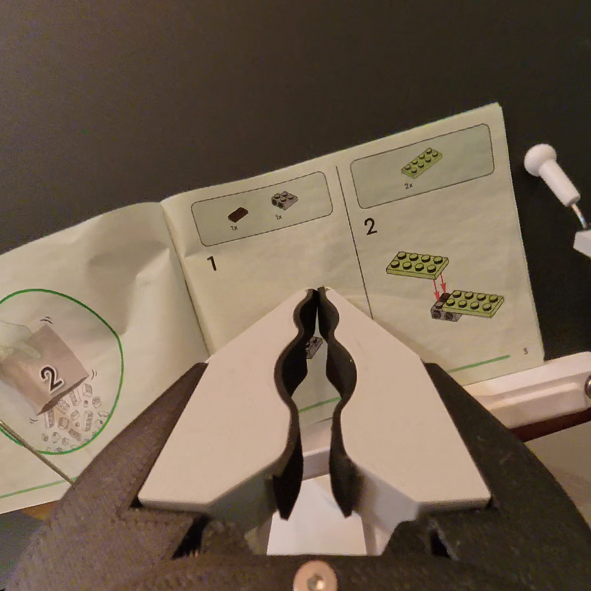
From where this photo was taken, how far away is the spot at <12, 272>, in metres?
0.155 metres.
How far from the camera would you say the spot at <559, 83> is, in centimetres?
14.0 centimetres.
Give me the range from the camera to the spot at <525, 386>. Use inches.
5.2 inches.
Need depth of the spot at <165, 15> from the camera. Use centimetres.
15.0 centimetres.
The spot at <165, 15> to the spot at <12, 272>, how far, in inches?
4.4 inches.
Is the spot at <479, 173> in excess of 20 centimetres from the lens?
Nope.
